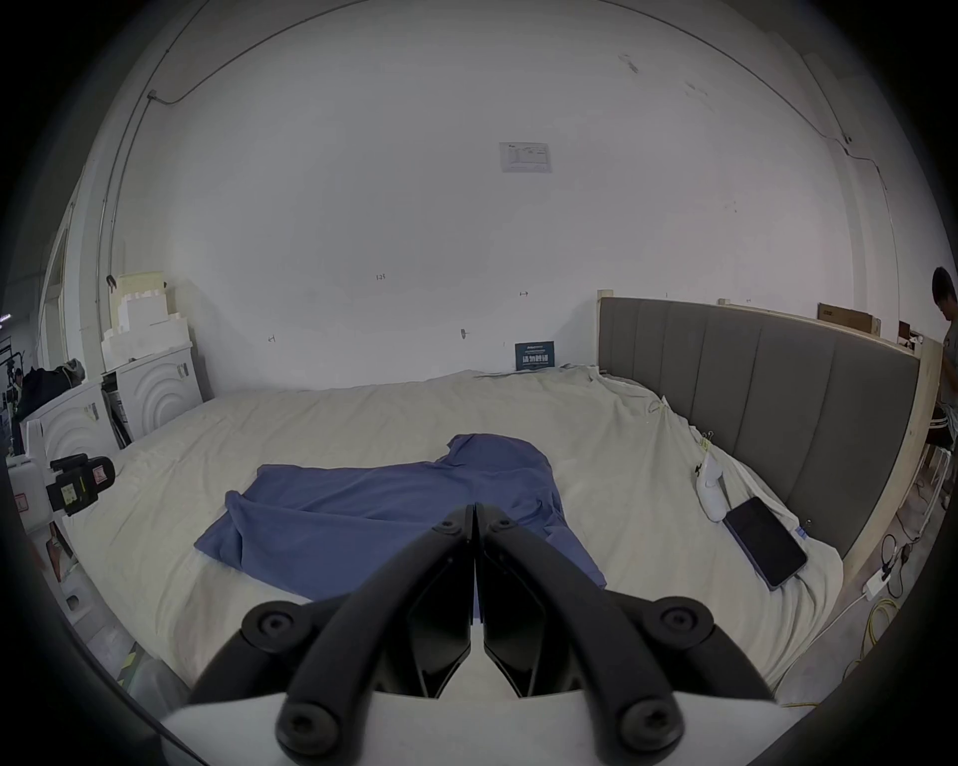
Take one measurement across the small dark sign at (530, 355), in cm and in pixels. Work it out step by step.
Physical size ≈ 17.6 cm
Endpoints: (515, 357), (554, 354)
Size in pixels = sqrt((554 - 515)^2 + (357 - 354)^2) = 39 px
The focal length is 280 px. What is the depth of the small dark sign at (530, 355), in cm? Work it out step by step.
Distance from the camera = focal length * physical size / size in pixels = 280 * 17.6 / 39 = 126.4 cm
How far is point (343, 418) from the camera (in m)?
0.808
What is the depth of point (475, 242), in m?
1.094
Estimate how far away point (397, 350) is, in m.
1.218
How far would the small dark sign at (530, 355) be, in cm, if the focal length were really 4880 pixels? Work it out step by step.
Distance from the camera = focal length * physical size / size in pixels = 4880 * 17.6 / 39 = 2202.3 cm
